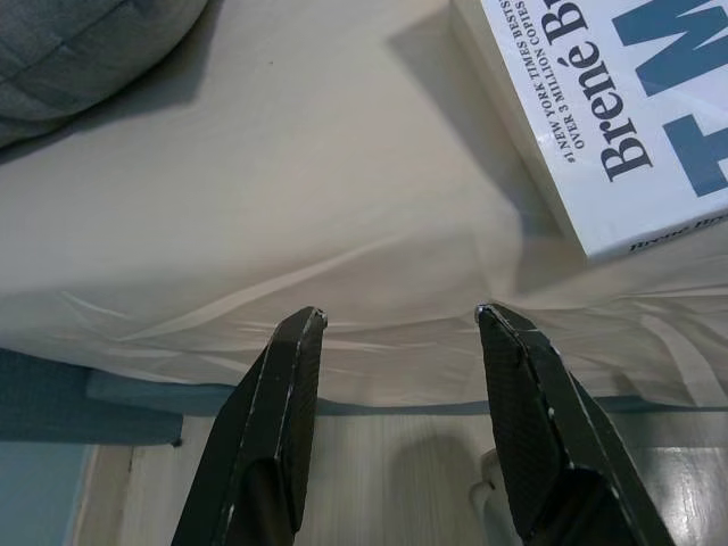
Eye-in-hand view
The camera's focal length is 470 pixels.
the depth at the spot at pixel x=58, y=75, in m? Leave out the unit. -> 0.259
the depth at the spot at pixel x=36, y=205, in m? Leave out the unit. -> 0.279
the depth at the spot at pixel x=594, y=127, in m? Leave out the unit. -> 0.149
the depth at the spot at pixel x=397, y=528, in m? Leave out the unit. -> 0.512
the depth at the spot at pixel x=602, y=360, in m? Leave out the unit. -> 0.253
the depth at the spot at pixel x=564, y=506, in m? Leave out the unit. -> 0.071
